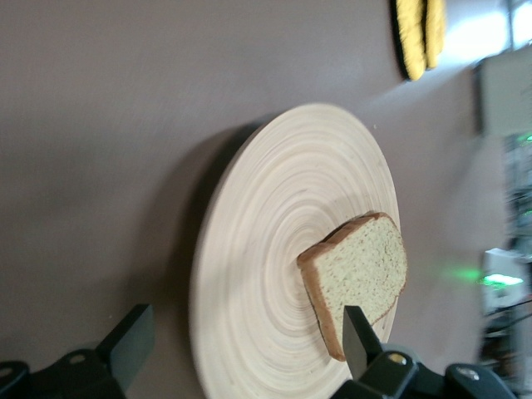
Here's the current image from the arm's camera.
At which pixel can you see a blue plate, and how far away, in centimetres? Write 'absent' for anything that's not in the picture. absent
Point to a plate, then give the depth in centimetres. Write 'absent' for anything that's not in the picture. (274, 250), 28.0 centimetres
